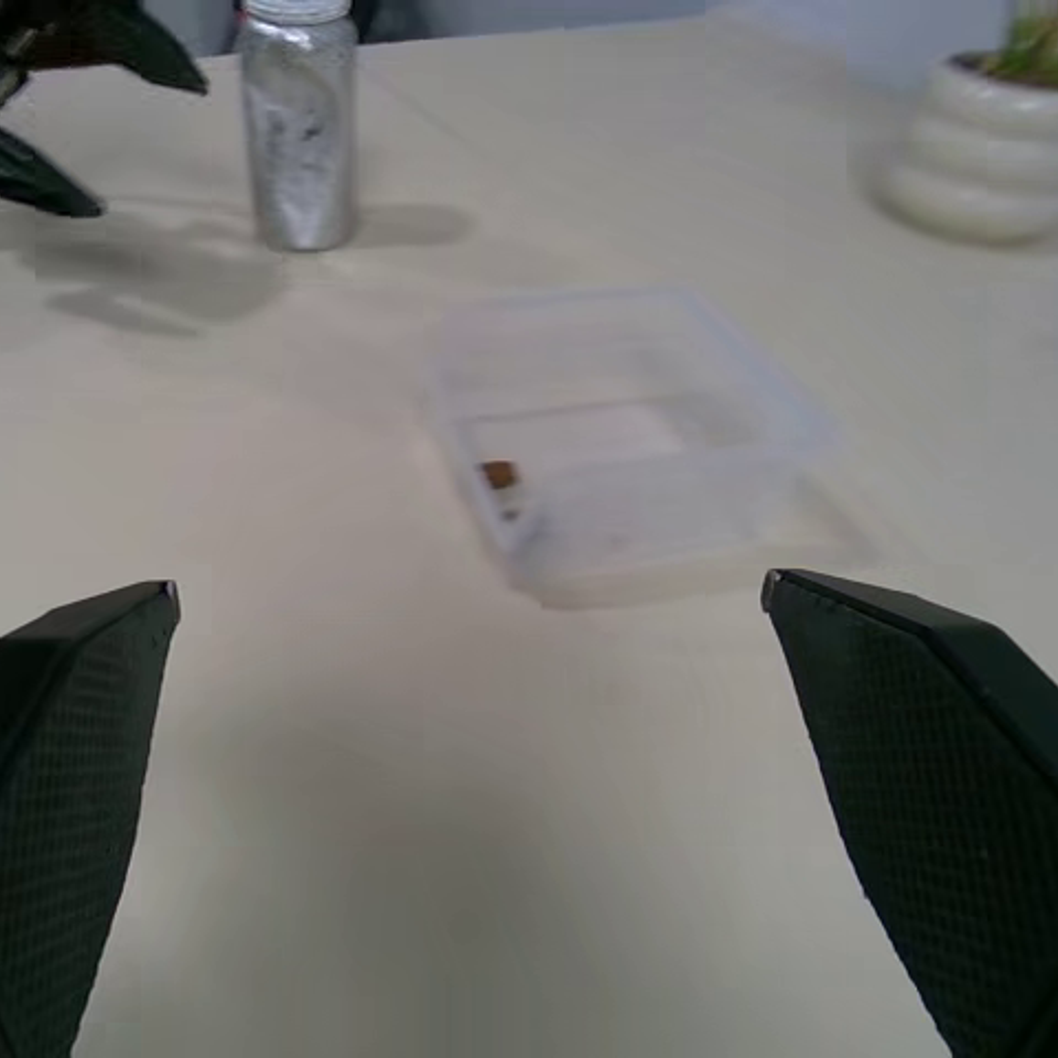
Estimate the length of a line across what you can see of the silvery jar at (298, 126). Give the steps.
Physical span ~ 5.3 cm
Edge pixels: (245, 126), (355, 126)
Span in pixels = 355 - 245 = 110 px
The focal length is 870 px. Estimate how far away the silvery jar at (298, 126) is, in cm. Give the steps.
Distance = focal length * physical span / span in pixels = 870 * 5.3 / 110 = 41.9 cm
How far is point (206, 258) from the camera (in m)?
0.451
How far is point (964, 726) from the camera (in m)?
0.068
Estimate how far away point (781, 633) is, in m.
0.102
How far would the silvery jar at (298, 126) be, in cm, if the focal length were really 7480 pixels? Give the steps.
Distance = focal length * physical span / span in pixels = 7480 * 5.3 / 110 = 360.4 cm
